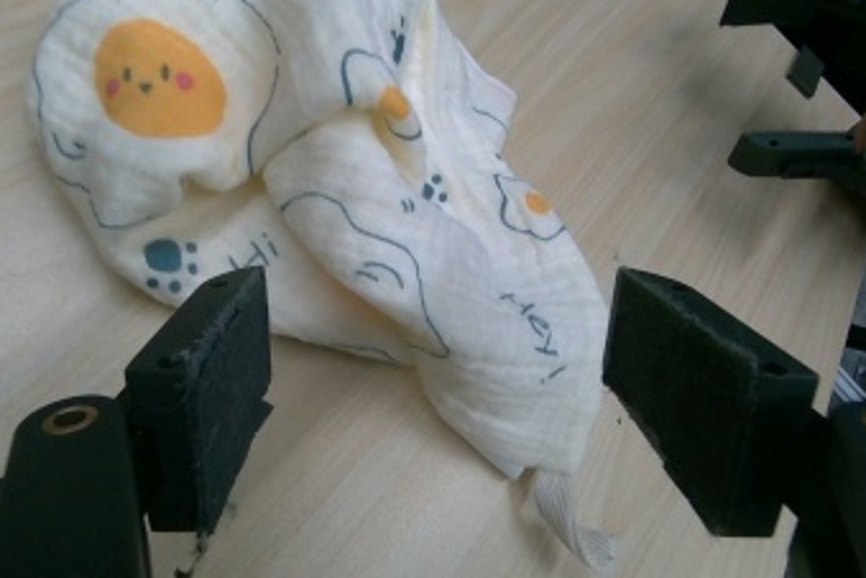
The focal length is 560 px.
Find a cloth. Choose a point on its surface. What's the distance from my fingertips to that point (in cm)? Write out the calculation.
Where the fingertips would meet: pixel (438, 308), depth ≈ 11.4 cm
Cloth: pixel (272, 113), depth ≈ 14.0 cm
Forward = object depth - fingertip depth = 14.0 - 11.4 = 2.6 cm
Right of the fingertips ≈ -4.0 cm
Down from the fingertips ≈ -4.7 cm
Straight-line distance = sqrt(forward^2 + right^2 + down^2) = sqrt(2.6^2 + (-4.0)^2 + (-4.7)^2) = 6.7 cm
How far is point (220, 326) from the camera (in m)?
0.078
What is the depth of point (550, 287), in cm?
17.3
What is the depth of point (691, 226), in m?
0.254
